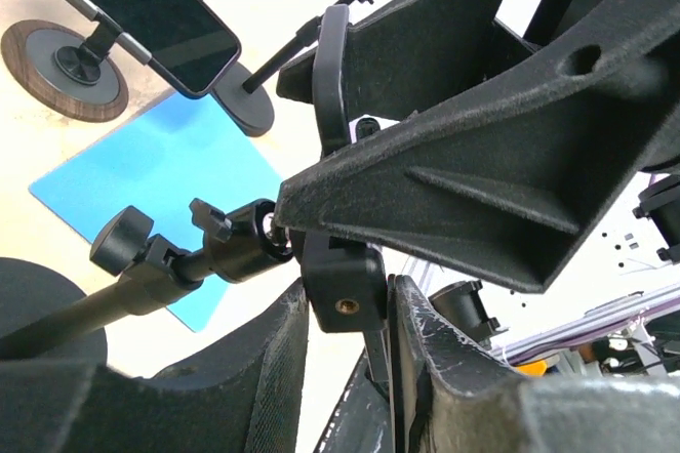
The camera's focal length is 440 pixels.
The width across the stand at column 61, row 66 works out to 88mm.
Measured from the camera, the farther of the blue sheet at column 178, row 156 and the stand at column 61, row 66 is the blue sheet.
